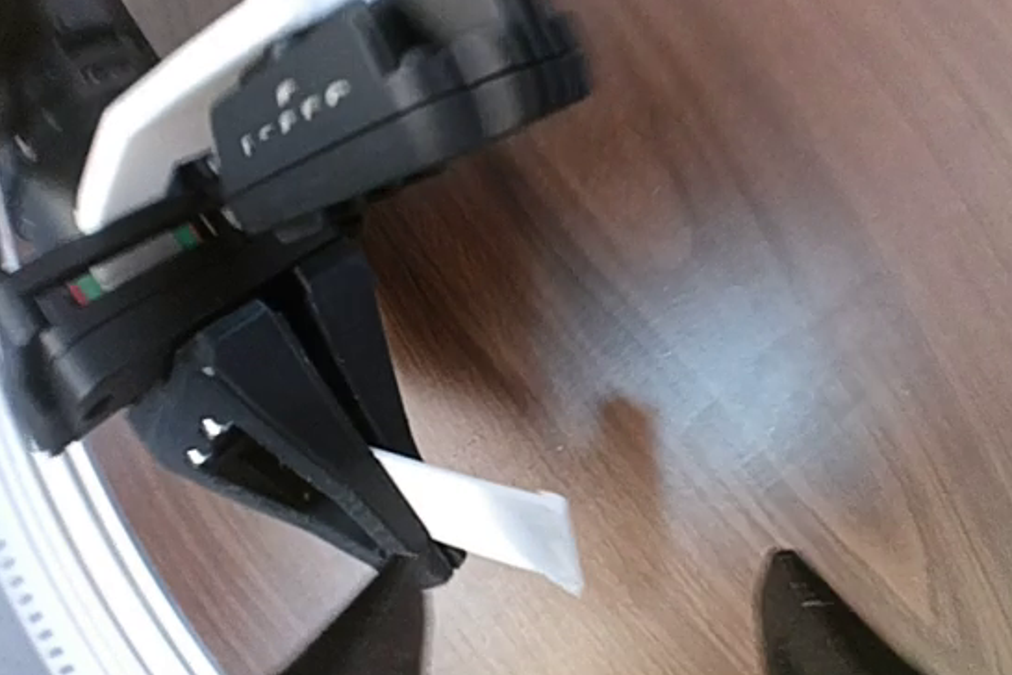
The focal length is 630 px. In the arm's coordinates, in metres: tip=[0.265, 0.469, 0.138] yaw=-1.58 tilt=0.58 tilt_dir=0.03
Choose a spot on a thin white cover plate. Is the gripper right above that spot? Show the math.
Thin white cover plate: at (501, 520)
Spot straight below the gripper: (603, 464)
Gap right in the picture: about -0.018 m
Gap up in the picture: about 0.007 m, after correcting for the viewing angle (in raw pixels, the point is below the landing spot)
Picture right, in the arm's axes = (cos(yaw), sin(yaw)) = (cos(-1.58), sin(-1.58)) = (-0.009, -1.000)
Picture up, in the arm's axes = (-sin(yaw), cos(yaw)) = (1.000, -0.009)
Move = gap right * picture right + gap up * picture up = -0.018 * (-0.009, -1.000) + 0.007 * (1.000, -0.009) = (0.007, 0.018) m
New position = tip + move = (0.265, 0.469) + (0.007, 0.018) = (0.272, 0.487) m
Length of the move = sqrt(0.007^2 + 0.018^2) = 0.019 m
Lined up (within 0.02 m)? 0.019 < 0.02, so yes
